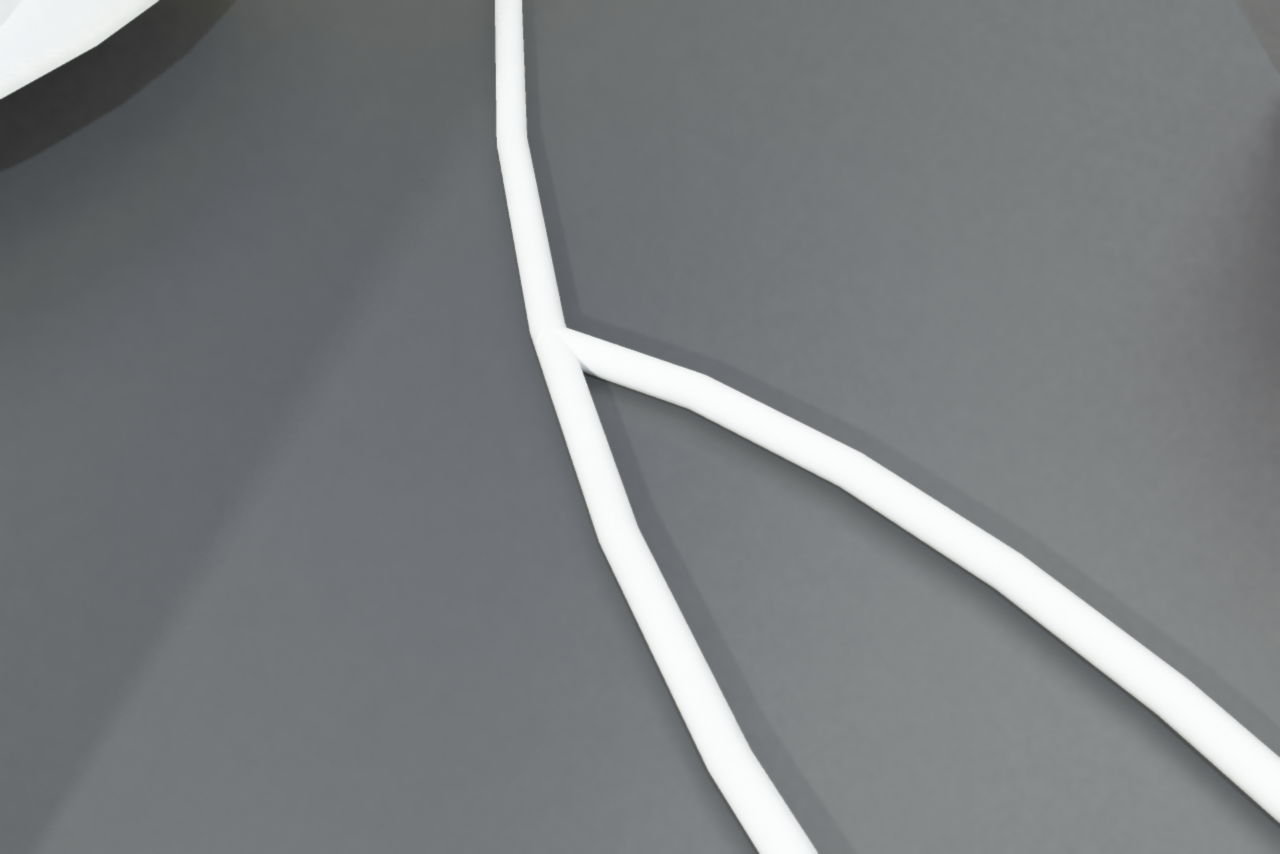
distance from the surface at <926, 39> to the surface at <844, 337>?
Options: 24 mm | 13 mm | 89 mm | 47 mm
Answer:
89 mm
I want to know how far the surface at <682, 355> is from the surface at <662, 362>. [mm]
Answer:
10 mm
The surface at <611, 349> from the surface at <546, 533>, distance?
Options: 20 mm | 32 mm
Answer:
32 mm
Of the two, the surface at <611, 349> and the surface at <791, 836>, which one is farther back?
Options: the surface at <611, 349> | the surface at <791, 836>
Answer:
the surface at <611, 349>
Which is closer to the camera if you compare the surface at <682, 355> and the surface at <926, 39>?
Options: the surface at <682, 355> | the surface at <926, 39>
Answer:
the surface at <682, 355>
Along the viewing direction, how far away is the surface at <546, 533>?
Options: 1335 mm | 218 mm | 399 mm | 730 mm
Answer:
218 mm
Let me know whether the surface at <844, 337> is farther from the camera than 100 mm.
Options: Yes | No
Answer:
Yes
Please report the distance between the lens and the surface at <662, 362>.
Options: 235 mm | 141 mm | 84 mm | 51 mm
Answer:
235 mm
